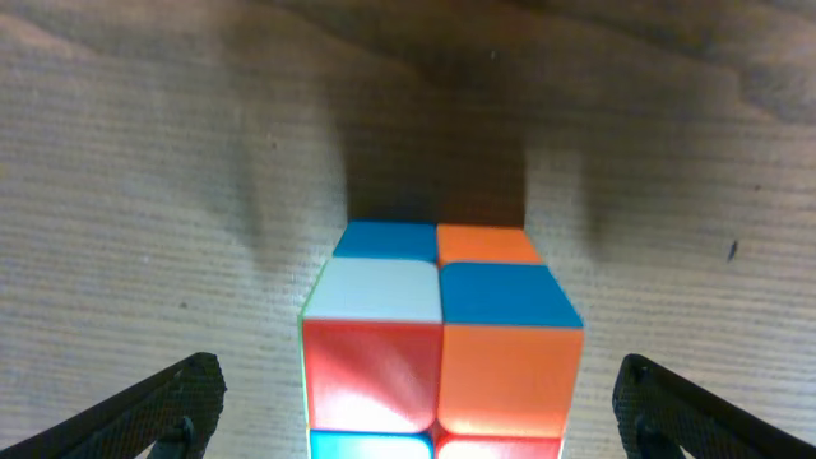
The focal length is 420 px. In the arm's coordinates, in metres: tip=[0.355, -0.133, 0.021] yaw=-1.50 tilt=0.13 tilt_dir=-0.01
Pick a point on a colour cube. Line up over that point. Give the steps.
Colour cube: at (443, 325)
Going straight down, the gripper lands at: (406, 377)
Error right in the image ≈ 0.006 m
Error up in the image ≈ 0.024 m
Image right, in the arm's axes = (cos(yaw), sin(yaw)) = (cos(-1.50), sin(-1.50)) = (0.071, -0.997)
Image up, in the arm's axes = (-sin(yaw), cos(yaw)) = (0.997, 0.071)
Move = error right × image right + error up × image up = 0.006 × (0.071, -0.997) + 0.024 × (0.997, 0.071) = (0.024, -0.004) m
Goal = tip + move = (0.355, -0.133) + (0.024, -0.004) = (0.379, -0.137) m
Length of the move = √(0.024² + (-0.004)²) = 0.024 m
Lined up to begin with (within 0.02 m)? 0.024 ≥ 0.02, so no
